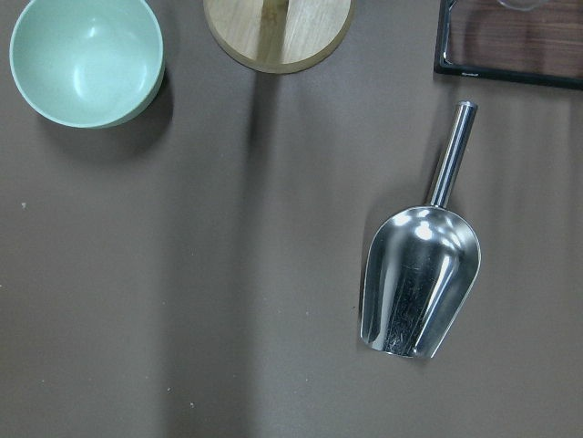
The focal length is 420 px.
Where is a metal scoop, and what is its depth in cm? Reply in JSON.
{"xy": [424, 253], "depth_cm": 38.0}
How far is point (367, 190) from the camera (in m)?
0.413
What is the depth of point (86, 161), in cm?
41.7
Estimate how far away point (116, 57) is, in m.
0.413
